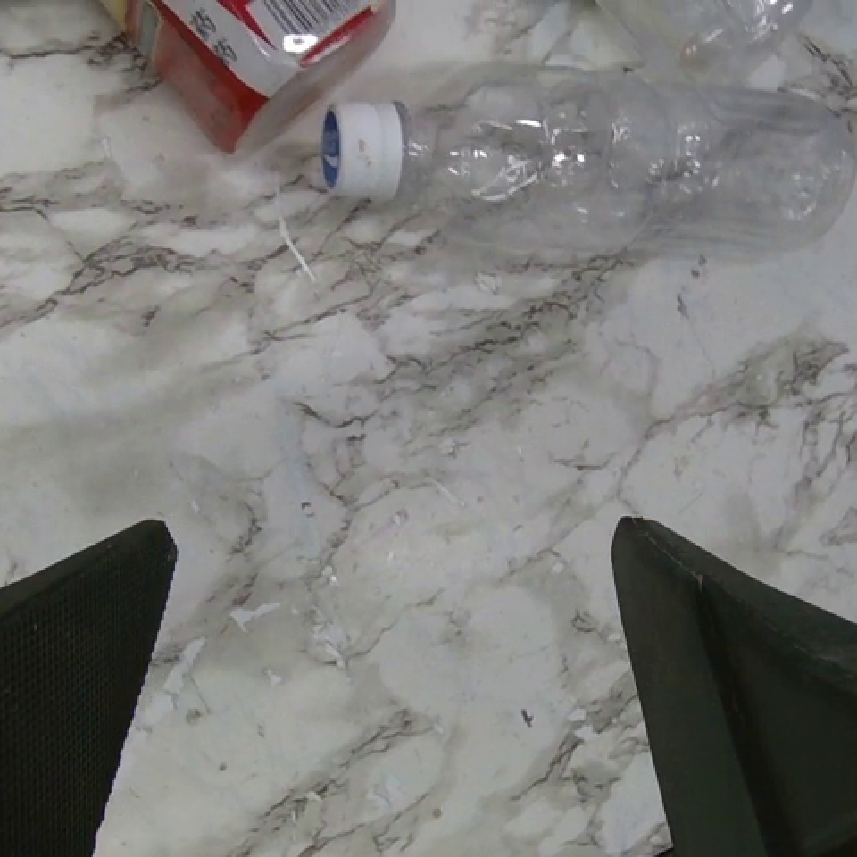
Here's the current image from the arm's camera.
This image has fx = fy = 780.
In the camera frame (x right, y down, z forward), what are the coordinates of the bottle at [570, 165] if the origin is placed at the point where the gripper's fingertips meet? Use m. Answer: (0.067, -0.134, 0.177)
